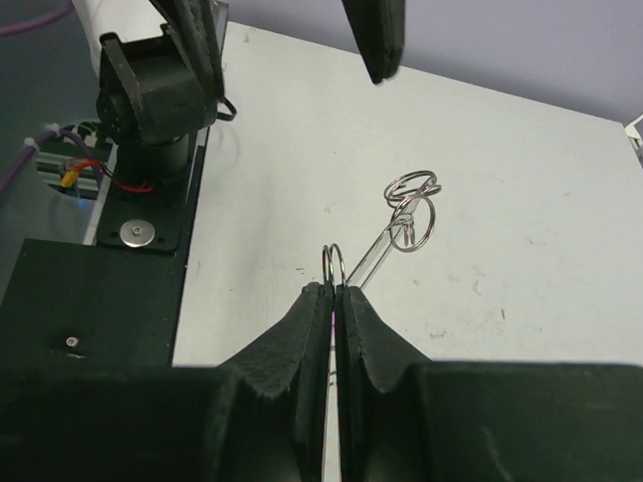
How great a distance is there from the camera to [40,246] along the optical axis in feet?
1.25

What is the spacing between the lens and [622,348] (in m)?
0.51

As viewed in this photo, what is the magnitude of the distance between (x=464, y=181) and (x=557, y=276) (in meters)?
0.17

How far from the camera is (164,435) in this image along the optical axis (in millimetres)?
31

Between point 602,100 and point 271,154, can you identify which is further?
point 602,100

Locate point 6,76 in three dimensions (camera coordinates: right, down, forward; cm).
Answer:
(-32.5, -17.0, 46.0)

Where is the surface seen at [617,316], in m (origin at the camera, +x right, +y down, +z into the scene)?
(0.378, 0.097, 0.535)

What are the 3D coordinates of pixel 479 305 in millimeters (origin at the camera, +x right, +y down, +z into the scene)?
(179, 73, 484)

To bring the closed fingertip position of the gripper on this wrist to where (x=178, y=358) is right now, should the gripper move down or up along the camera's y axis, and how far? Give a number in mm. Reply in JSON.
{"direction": "down", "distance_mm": 82}

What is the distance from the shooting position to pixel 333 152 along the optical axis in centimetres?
53.4

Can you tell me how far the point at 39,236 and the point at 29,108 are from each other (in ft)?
0.49

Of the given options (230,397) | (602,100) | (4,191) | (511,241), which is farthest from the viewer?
(602,100)

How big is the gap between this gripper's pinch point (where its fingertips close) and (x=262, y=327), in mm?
270

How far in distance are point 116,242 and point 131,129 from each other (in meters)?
0.11

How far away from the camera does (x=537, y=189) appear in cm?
60.9

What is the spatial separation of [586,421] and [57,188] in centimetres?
46.8

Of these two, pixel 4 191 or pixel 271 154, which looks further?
pixel 271 154

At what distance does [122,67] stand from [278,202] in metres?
0.20

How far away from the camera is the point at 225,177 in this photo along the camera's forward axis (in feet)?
1.56

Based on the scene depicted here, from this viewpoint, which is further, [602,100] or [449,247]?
[602,100]

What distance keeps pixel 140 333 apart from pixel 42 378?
1.202 ft

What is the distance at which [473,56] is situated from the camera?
2.179 ft

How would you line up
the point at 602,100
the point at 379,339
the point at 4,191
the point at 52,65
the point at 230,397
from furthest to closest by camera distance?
1. the point at 602,100
2. the point at 52,65
3. the point at 4,191
4. the point at 379,339
5. the point at 230,397

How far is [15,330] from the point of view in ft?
1.14

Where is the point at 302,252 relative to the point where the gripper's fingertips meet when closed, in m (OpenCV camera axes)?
(-0.023, -0.006, 0.306)

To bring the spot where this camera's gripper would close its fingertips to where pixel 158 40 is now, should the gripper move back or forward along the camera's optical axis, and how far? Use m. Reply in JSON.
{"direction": "forward", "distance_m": 0.185}

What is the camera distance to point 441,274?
1.607 feet
